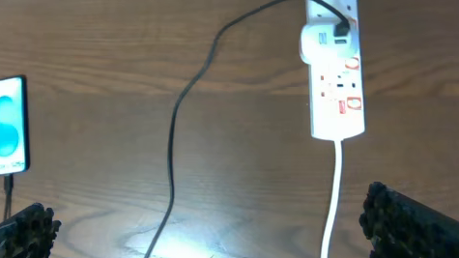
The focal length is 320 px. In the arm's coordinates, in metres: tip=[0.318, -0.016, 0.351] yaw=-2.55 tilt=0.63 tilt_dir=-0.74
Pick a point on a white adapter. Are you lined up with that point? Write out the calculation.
White adapter: at (329, 52)
Where the gripper would land if lowered straight down: (237, 174)
Gap right in the image ≈ 0.120 m
Gap up in the image ≈ 0.153 m
Image right, in the arm's axes = (cos(yaw), sin(yaw)) = (cos(-2.55), sin(-2.55)) = (-0.830, -0.558)
Image up, in the arm's axes = (-sin(yaw), cos(yaw)) = (0.558, -0.830)
Move = gap right × image right + gap up × image up = 0.120 × (-0.830, -0.558) + 0.153 × (0.558, -0.830) = (-0.014, -0.194) m
Goal = tip + move = (0.318, -0.016) + (-0.014, -0.194) = (0.304, -0.210) m
Distance to move = √((-0.014)² + (-0.194)²) = 0.195 m
Lined up (within 0.02 m)? 0.195 ≥ 0.02, so no
